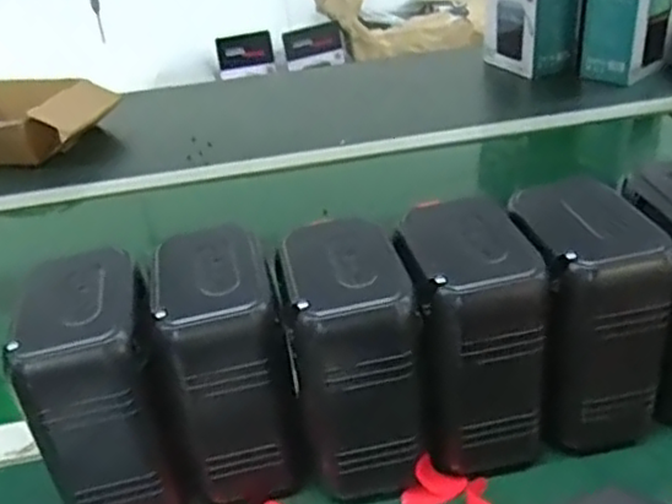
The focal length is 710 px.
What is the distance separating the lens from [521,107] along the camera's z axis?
1213mm

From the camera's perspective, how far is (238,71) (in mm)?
2553

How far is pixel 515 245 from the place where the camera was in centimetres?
42.6

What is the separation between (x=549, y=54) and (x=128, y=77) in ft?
5.742

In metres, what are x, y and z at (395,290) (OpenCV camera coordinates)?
(0.034, 0.022, 0.404)

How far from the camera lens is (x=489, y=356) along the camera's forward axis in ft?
1.371

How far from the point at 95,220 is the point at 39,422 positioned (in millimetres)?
775

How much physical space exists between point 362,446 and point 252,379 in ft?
0.268

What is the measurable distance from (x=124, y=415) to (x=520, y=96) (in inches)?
38.78

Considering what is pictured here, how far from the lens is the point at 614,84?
44.28 inches

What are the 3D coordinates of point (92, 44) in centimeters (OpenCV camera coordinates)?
(-83.0, -70.7, 241.5)

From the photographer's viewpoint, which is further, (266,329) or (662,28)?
(662,28)

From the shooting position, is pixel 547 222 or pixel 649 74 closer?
pixel 547 222

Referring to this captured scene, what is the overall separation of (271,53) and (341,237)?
225.2 cm

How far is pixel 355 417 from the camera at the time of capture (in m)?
0.435

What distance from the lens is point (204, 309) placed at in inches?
15.85

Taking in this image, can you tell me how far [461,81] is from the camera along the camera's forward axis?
1272 millimetres

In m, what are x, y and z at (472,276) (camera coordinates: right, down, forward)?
(0.078, 0.014, 0.405)

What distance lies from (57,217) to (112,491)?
77.4 centimetres

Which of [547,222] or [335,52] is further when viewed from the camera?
[335,52]

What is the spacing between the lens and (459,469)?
464 mm

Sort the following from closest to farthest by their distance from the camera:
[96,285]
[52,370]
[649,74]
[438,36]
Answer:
[52,370], [96,285], [649,74], [438,36]

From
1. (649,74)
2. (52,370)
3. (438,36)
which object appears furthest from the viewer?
(438,36)
